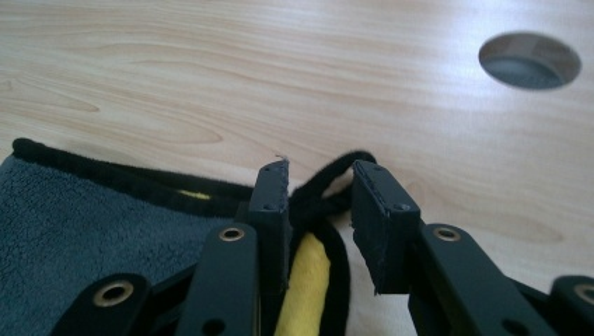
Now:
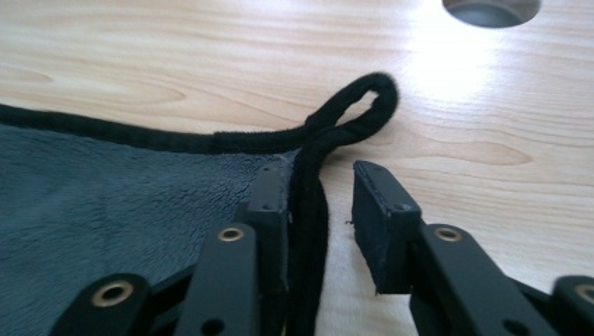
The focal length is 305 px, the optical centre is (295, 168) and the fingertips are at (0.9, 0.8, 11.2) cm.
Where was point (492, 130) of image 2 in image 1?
[524, 203]
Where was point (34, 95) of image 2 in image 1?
[82, 125]
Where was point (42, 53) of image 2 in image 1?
[91, 82]
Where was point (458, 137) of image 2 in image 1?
[488, 207]
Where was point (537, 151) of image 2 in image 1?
[570, 231]
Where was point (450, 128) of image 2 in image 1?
[480, 196]
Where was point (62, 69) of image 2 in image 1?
[108, 100]
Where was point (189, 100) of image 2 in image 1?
[226, 143]
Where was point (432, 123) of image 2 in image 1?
[462, 189]
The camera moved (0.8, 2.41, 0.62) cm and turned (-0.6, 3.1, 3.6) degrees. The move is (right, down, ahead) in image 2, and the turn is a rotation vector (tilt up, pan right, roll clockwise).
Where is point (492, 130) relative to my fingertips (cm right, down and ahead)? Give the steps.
In image 1: (524, 203)
Lens distortion: small
Corrected for the turn = (524, 203) rotated by (0.6, -3.1, -3.6) degrees = (501, 185)
Disparity in y = 185 - 130 = 55 px
Pixels from centre = 185 - 168 = 17 px
Depth = (focal length · move down - pixels from centre · move ahead) / disparity = (305 · 2.41 - 17 · 0.62) / 55 = (735.05 - 10.54) / 55 = 724.51 / 55 = 13.2 cm
Right of the camera = (x - centre x) · depth / focal length = (492 - 295) · 13.2 / 305 = 8.5 cm
Down from the camera = (y - centre y) · depth / focal length = (130 - 168) · 13.2 / 305 = -1.6 cm
Offset = (right, down, depth) - fingertips = (8.5, -1.6, 13.2) - (0.9, 0.8, 11.2) = (7.6, -2.4, 2.0) cm
Between the fingers? no
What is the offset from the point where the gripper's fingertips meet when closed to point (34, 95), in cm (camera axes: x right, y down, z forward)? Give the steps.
In image 1: (82, 125)
Lens distortion: small
Corrected for the turn = (82, 125) rotated by (0.6, -3.1, -3.6) degrees = (54, 134)
Disparity in y = 134 - 95 = 39 px
Pixels from centre = 134 - 168 = -34 px
Depth = (focal length · move down - pixels from centre · move ahead) / disparity = (305 · 2.41 - (-34) · 0.62) / 39 = (735.05 - (-21.08)) / 39 = 756.13 / 39 = 19.4 cm
Right of the camera ≈ -16.8 cm
Down from the camera ≈ -4.7 cm
Offset = (right, down, depth) - fingertips = (-16.8, -4.7, 19.4) - (0.9, 0.8, 11.2) = (-17.7, -5.5, 8.2) cm
Between the fingers? no
